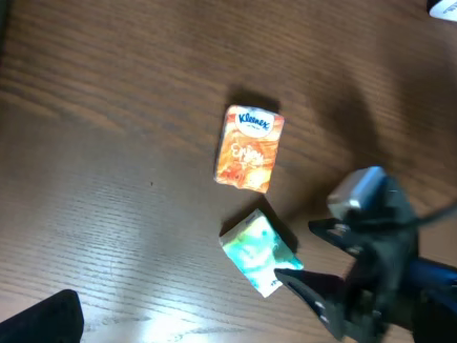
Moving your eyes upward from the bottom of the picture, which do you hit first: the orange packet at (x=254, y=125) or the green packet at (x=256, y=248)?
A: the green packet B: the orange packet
A
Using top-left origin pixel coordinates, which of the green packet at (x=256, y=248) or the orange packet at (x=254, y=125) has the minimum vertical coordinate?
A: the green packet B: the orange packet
B
